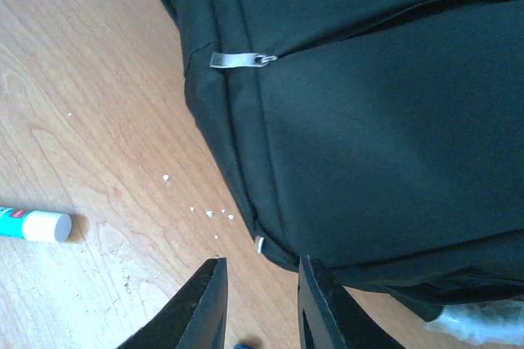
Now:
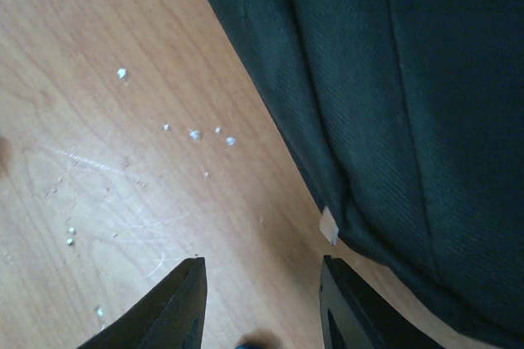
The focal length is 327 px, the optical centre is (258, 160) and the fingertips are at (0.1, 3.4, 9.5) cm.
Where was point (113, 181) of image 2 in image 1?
[156, 243]
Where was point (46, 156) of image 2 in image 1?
[113, 228]
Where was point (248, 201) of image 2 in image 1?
[241, 252]
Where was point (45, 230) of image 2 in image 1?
[107, 276]
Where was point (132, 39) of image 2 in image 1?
[173, 158]
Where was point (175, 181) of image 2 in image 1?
[197, 242]
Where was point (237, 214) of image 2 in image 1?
[235, 260]
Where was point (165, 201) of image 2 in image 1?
[191, 254]
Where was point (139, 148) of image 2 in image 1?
[174, 222]
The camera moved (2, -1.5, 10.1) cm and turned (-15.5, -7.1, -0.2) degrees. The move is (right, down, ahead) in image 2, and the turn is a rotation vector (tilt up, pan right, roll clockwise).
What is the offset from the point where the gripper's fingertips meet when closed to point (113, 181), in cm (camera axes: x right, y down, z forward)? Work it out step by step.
In image 1: (156, 243)
Lens distortion: small
Without the rotation = (156, 243) rotated by (15.5, 7.1, 0.2) degrees = (201, 151)
Disparity in x = 201 - 113 = 88 px
Pixels from centre = 201 - 258 = -57 px
Depth = (focal length × move right - pixels from centre × move ahead) / disparity = (327 × 2 - (-57) × 10.1) / 88 = (654 - (-575.7)) / 88 = 1229.7 / 88 = 14.0 cm
Right of the camera = (x - centre x) × depth / focal length = (113 - 258) × 14.0 / 327 = -6.2 cm
Down from the camera = (y - centre y) × depth / focal length = (181 - 160) × 14.0 / 327 = 0.9 cm
From the fingertips = (right, down, depth) - fingertips = (-6.2, 0.9, 14.0) - (0.1, 3.4, 9.5) = (-6.3, -2.5, 4.5) cm
Would the fingertips close on that exact spot? no
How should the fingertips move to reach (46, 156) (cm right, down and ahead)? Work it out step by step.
In image 1: (113, 228)
Lens distortion: small
Without the rotation = (113, 228) rotated by (15.5, 7.1, 0.2) degrees = (161, 137)
Disparity in x = 161 - 46 = 115 px
Pixels from centre = 161 - 258 = -97 px
Depth = (focal length × move right - pixels from centre × move ahead) / disparity = (327 × 2 - (-97) × 10.1) / 115 = (654 - (-979.7)) / 115 = 1633.7 / 115 = 14.2 cm
Right of the camera = (x - centre x) × depth / focal length = (46 - 258) × 14.2 / 327 = -9.2 cm
Down from the camera = (y - centre y) × depth / focal length = (156 - 160) × 14.2 / 327 = -0.2 cm
From the fingertips = (right, down, depth) - fingertips = (-9.2, -0.2, 14.2) - (0.1, 3.4, 9.5) = (-9.3, -3.6, 4.7) cm
Would the fingertips close on that exact spot? no
